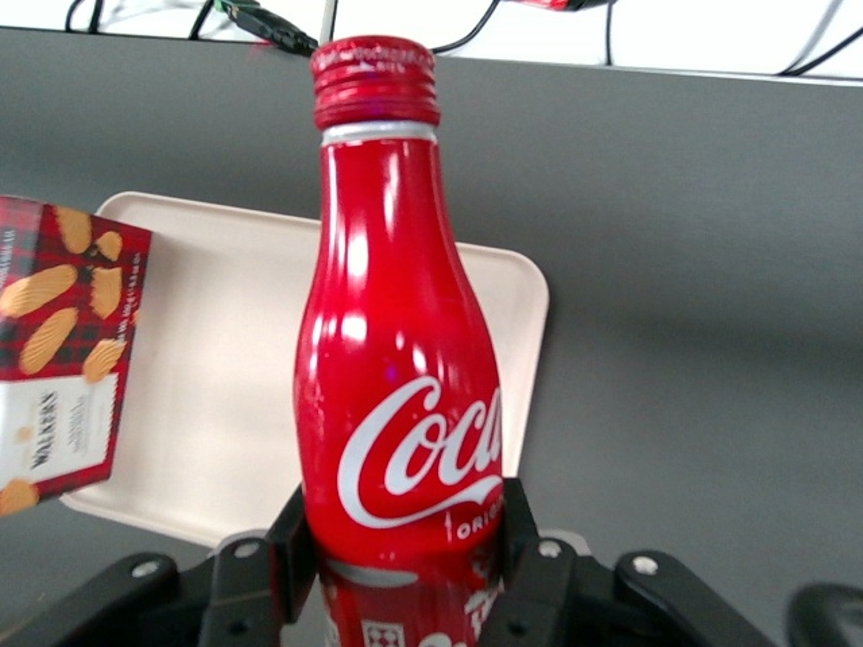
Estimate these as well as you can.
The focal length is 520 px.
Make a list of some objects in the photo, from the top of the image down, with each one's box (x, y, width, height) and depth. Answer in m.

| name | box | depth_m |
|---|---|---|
| beige plastic tray | [62, 193, 487, 353] | 0.408 |
| red Walkers cookie box | [0, 195, 151, 321] | 0.349 |

